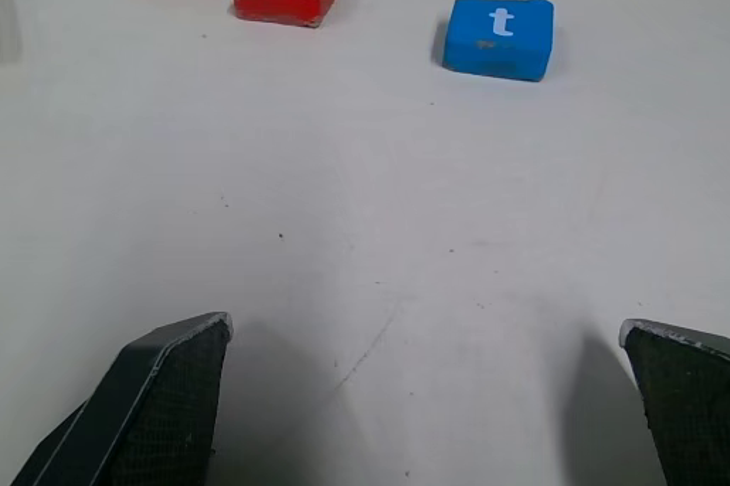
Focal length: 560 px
Prompt: How much is the width of the blue tile?
Response: 31 mm

Prompt: What's the z-distance of the blue tile from the camera?
Response: 164 mm

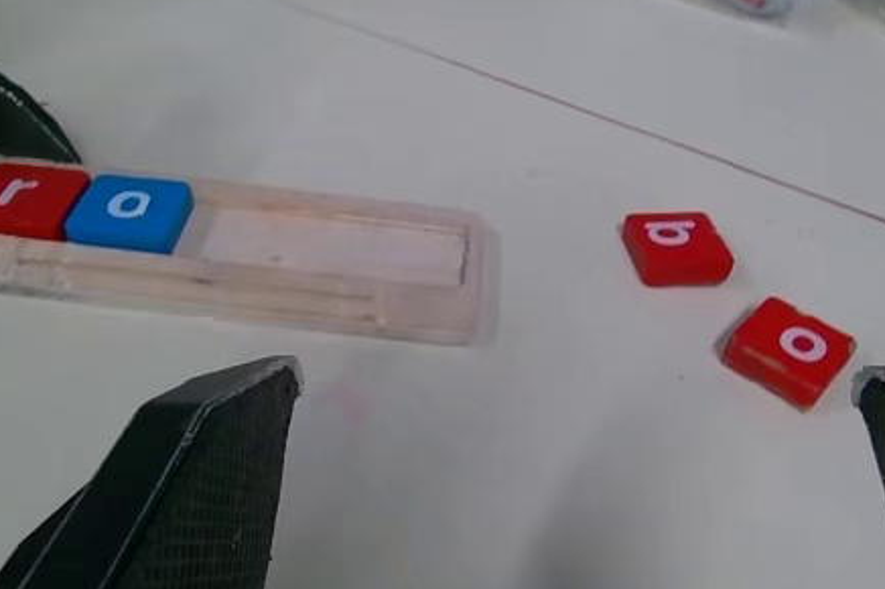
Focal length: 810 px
Prompt: How much is the width of the red block near 786,350?
Response: 30 mm

Prompt: What's the z-distance of the red block near 786,350 from the camera?
Response: 242 mm

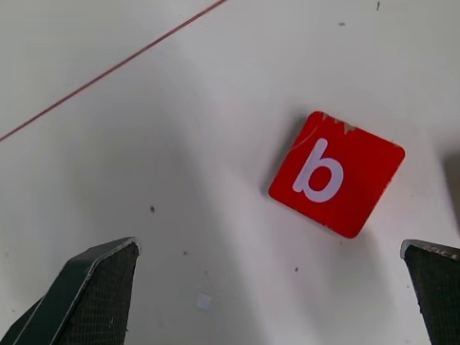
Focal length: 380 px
Prompt: What's the z-distance of the red block near 336,170 from the camera?
Response: 120 mm

